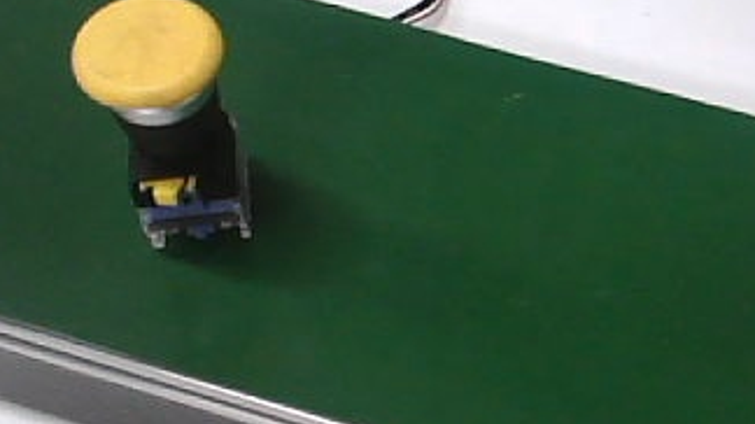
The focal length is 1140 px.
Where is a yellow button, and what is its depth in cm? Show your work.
Location: (147, 52)
Opposite edges: (73, 51), (222, 51)
Apparent size = 222 − 73 = 149 px
Real size ≈ 3.5 cm
Depth = focal length × real size / apparent size = 1140 × 3.5 / 149 = 26.8 cm
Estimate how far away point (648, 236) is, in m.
0.360
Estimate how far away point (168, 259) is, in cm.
34.7
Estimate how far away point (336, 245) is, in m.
0.353
